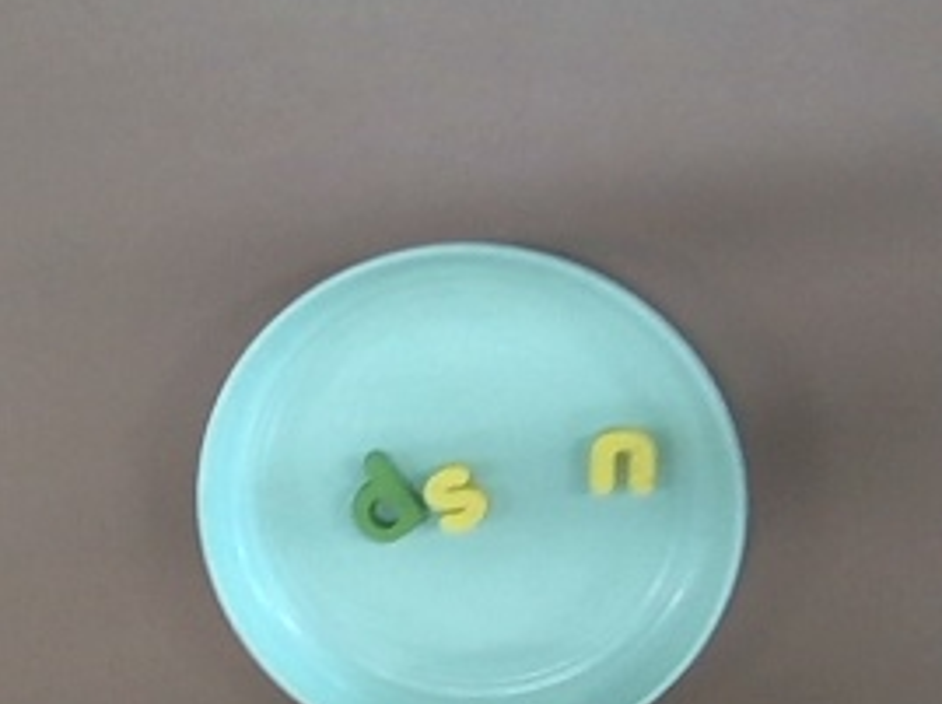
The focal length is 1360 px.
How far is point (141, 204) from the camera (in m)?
0.504
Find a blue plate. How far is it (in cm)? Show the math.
Pixel: (506, 635)
Opposite edges: (197, 504), (747, 504)
Size in the image = 747 - 197 = 550 px
Actual size ≈ 20.1 cm
Depth = focal length × actual size / size in the image = 1360 × 20.1 / 550 = 49.7 cm
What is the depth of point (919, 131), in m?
0.470
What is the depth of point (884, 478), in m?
0.502
